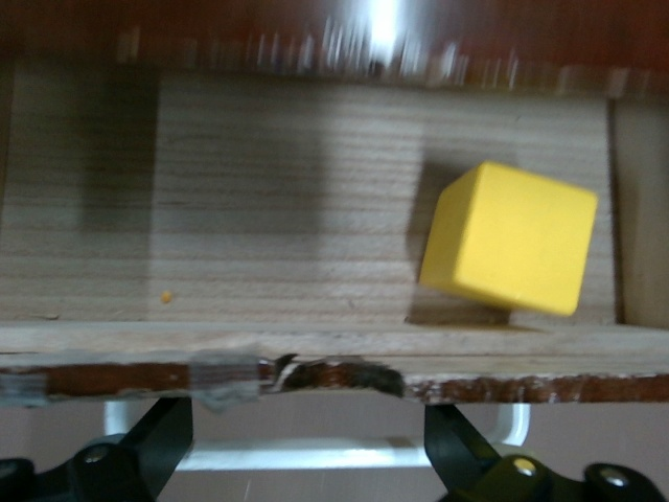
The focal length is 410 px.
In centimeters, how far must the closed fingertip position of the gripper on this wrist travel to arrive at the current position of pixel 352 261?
6.2

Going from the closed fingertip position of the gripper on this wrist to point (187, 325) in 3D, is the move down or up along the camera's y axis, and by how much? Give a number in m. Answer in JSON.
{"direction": "up", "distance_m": 0.040}

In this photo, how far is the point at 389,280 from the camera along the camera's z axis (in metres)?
0.17

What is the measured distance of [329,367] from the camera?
0.309 feet

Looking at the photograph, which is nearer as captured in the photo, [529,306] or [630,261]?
[529,306]

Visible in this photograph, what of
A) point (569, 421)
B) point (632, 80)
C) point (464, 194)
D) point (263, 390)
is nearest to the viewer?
point (263, 390)

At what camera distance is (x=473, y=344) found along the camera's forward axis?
0.11 metres

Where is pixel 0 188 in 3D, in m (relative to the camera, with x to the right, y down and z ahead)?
(-0.129, -0.026, 0.154)

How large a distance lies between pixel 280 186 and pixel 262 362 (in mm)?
91

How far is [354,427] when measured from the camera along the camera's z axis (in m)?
0.30

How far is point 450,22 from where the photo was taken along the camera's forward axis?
0.12 m

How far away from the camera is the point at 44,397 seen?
0.09m

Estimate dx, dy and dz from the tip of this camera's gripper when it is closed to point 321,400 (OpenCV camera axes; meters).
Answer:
(-0.002, 0.047, 0.141)

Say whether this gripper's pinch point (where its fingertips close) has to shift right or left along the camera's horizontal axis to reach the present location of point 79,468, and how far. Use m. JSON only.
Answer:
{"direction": "left", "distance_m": 0.053}

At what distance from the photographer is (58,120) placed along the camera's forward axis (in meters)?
0.16

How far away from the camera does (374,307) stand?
0.538 ft

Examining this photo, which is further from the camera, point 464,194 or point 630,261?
point 630,261

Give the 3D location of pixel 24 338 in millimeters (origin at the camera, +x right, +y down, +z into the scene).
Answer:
(-79, 21, 101)

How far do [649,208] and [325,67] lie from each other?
151mm

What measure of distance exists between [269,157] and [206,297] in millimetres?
62

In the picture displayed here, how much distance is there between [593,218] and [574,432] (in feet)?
0.82

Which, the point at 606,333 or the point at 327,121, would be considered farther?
the point at 327,121

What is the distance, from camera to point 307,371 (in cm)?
9.3

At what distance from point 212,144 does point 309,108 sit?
0.04 meters

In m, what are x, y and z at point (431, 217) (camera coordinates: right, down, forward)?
(0.039, -0.016, 0.171)

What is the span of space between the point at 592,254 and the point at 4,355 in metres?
0.21

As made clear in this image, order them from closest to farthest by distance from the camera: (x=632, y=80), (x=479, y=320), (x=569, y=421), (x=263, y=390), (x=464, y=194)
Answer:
(x=263, y=390) < (x=632, y=80) < (x=464, y=194) < (x=479, y=320) < (x=569, y=421)
